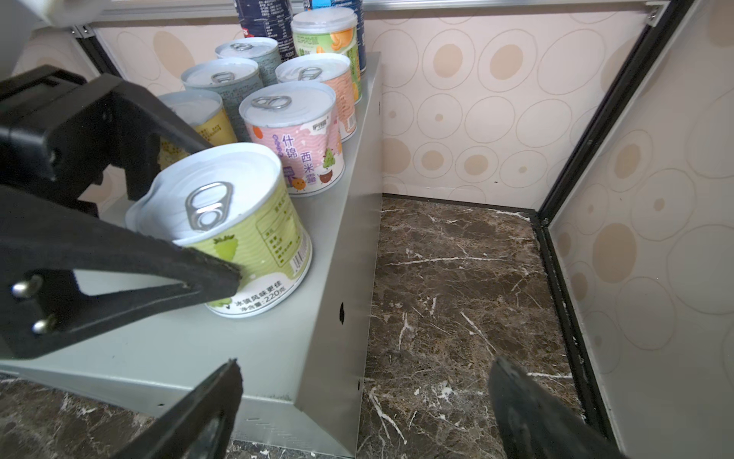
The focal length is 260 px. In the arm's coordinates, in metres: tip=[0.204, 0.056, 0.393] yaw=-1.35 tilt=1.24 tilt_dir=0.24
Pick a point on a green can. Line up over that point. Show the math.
Green can: at (258, 239)
Going straight down, the gripper lands: below the image
Gap right in the image ≈ -0.050 m
Gap up in the image ≈ 0.054 m
Image right, in the arm's axes = (cos(yaw), sin(yaw)) = (cos(-1.35), sin(-1.35)) = (0.219, -0.976)
Image up, in the arm's axes = (-sin(yaw), cos(yaw)) = (0.976, 0.219)
Move = gap right * image right + gap up * image up = -0.050 * (0.219, -0.976) + 0.054 * (0.976, 0.219) = (0.042, 0.061) m
Target = tip + move = (0.204, 0.056) + (0.042, 0.061) = (0.246, 0.117) m
Length of the move = sqrt(0.042^2 + 0.061^2) = 0.074 m
Lined up to begin with (within 0.02 m)? 0.074 >= 0.02, so no
